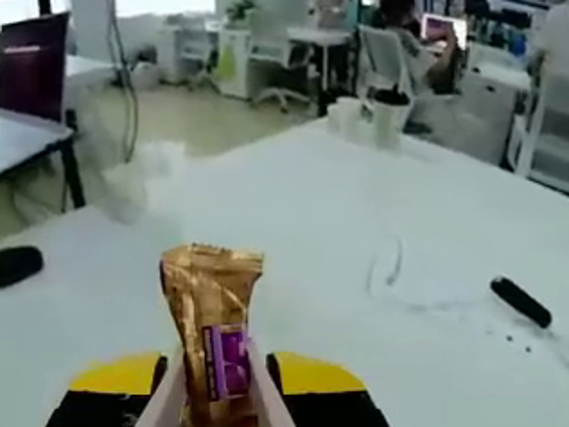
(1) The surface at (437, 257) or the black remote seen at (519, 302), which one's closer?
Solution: The black remote seen at (519, 302) is the nearer one.
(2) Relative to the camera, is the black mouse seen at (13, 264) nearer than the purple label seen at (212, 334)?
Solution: no
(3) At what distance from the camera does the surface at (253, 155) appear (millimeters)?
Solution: I'd estimate 870 mm.
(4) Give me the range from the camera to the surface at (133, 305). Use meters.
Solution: Approximately 0.447 m.
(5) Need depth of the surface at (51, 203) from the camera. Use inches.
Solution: The depth is 79.2 in.
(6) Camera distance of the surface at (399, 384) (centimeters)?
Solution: Depth: 37.9 cm.
